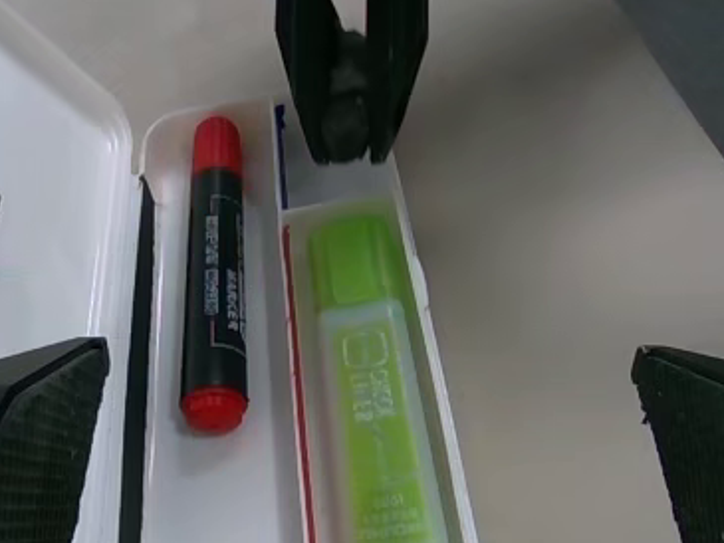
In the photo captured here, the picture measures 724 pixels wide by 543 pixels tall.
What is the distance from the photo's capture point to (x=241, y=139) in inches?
11.40

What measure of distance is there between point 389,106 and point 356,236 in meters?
0.048

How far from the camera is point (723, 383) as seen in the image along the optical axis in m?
0.085

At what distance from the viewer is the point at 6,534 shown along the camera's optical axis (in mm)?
69

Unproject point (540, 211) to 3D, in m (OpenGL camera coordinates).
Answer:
(0.058, 0.020, -0.262)

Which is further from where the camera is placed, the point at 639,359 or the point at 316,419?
the point at 316,419

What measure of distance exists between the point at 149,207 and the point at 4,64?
0.065 meters

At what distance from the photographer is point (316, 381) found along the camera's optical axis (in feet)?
0.768

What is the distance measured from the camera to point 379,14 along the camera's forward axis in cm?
22.2

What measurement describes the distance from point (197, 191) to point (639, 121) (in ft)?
0.511

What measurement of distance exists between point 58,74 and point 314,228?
0.093 m

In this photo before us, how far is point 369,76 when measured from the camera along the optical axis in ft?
0.738

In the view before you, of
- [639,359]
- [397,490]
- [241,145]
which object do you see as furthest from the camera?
[241,145]

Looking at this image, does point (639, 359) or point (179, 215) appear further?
point (179, 215)

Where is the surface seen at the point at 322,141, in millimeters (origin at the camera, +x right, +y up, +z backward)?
(-12, 38, -231)

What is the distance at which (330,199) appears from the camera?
0.272 meters

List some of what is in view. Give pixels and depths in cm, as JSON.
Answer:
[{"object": "green highlighter", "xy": [383, 405], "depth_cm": 21.8}]

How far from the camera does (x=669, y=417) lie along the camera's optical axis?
0.317 feet
